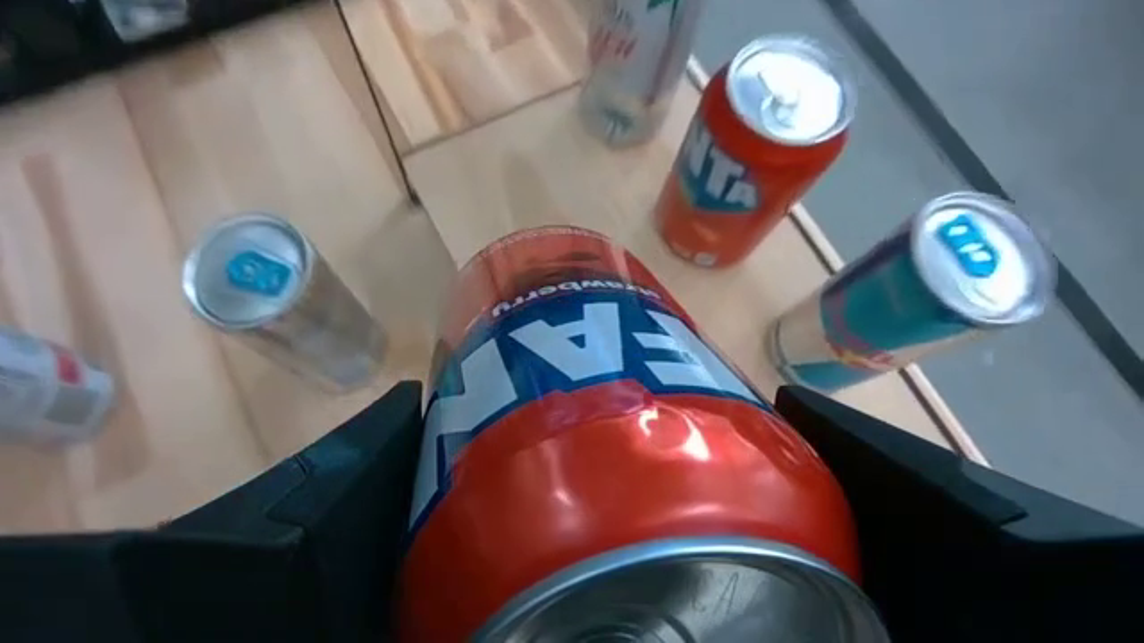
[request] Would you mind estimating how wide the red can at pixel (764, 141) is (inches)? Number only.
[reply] 2.3
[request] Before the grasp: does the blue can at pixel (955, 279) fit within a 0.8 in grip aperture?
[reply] No
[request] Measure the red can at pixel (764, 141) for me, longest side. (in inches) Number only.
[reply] 4.8
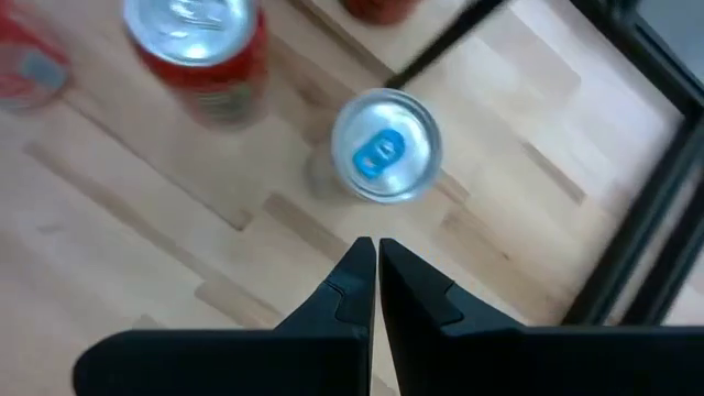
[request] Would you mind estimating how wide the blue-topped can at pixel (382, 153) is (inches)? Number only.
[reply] 2.1
